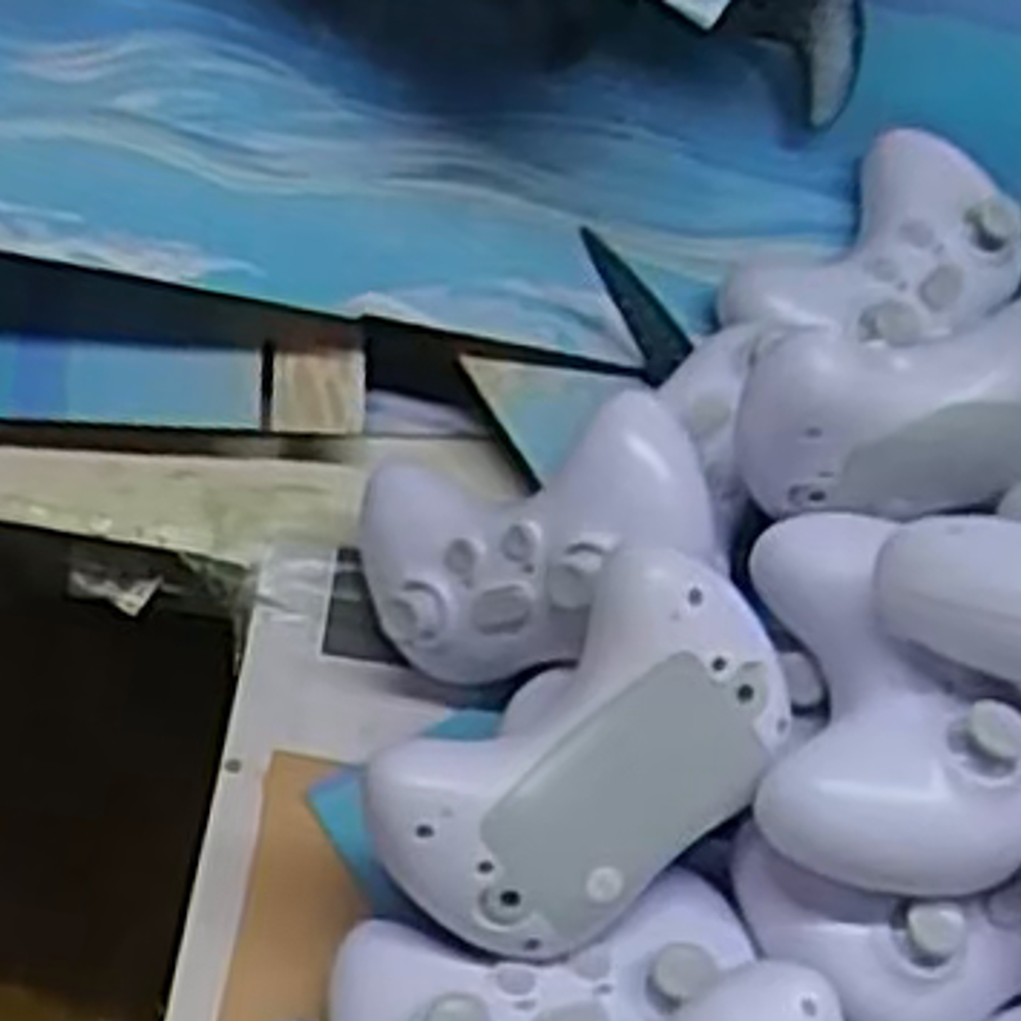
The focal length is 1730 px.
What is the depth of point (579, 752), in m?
0.438
